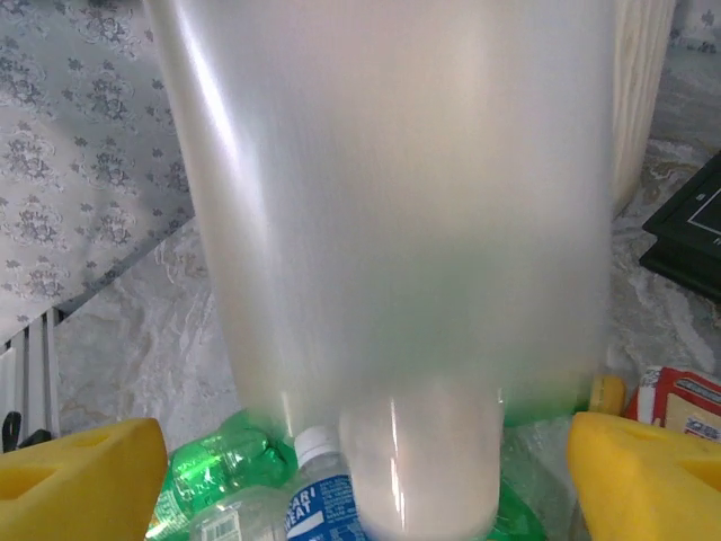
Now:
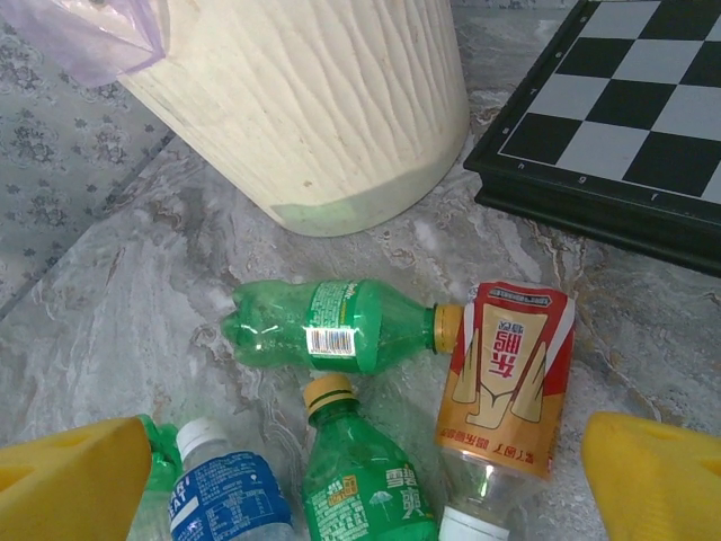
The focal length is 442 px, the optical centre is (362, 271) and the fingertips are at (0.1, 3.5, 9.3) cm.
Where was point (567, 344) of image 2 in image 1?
out of view
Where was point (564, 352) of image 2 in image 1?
out of view
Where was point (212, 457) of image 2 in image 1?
[337, 472]
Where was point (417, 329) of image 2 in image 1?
[566, 394]
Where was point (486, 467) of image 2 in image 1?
out of view
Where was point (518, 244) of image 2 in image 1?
[689, 322]
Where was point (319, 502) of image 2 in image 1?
out of view
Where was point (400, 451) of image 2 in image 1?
[540, 524]
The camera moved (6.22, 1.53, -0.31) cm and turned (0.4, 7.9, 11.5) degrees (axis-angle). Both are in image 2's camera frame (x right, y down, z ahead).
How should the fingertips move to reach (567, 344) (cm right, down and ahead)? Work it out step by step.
In image 1: out of view, so can't triangulate
Depth ≈ 21.5 cm
Right of the camera = (x - centre x) * depth / focal length = (567 - 362) * 21.5 / 442 = 10.0 cm
Down from the camera = (y - centre y) * depth / focal length = (344 - 271) * 21.5 / 442 = 3.6 cm
From the fingertips = (right, down, depth) - fingertips = (10.0, 3.6, 21.5) - (0.1, 3.5, 9.3) = (9.9, 0.1, 12.2) cm
Would the fingertips close on that exact spot? no
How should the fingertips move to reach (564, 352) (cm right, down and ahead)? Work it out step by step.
In image 1: out of view, so can't triangulate
Depth ≈ 21.2 cm
Right of the camera ≈ 9.8 cm
Down from the camera ≈ 4.0 cm
From the fingertips = (right, down, depth) - fingertips = (9.8, 4.0, 21.2) - (0.1, 3.5, 9.3) = (9.7, 0.5, 11.9) cm
Would the fingertips close on that exact spot? no
